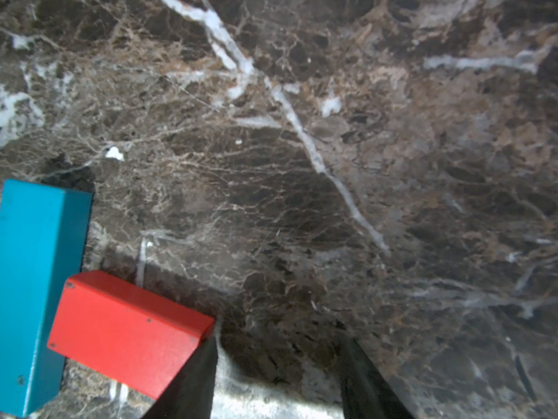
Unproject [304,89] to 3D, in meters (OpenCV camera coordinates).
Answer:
(0.011, -0.048, 0.103)

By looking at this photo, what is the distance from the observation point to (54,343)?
0.092m

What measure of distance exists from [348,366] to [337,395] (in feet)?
0.086

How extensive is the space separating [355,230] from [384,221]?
0.039 feet

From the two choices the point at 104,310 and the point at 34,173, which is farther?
the point at 34,173

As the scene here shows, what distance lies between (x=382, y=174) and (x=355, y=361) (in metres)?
0.066

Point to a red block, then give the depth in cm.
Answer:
(129, 333), 8.9 cm

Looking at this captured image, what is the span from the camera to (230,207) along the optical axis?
10.3cm

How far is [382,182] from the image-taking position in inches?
3.87

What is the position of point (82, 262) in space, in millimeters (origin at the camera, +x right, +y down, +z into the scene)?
(-93, 23, 109)

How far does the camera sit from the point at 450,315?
3.68 inches

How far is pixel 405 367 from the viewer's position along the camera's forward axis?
0.309 feet

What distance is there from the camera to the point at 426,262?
9.5 cm

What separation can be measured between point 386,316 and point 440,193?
5.1 cm

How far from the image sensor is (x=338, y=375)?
0.095 meters

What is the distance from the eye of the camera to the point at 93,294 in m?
0.092
